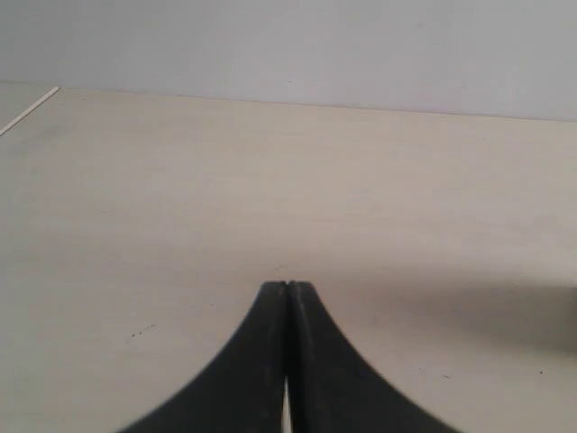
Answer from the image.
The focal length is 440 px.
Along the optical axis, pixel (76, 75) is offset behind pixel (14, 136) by 11.6 centimetres.
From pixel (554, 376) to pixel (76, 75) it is 67.3 centimetres.
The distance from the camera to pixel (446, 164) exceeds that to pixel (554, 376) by 23.0 centimetres.
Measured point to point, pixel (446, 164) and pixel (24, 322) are 45.4 centimetres apart.
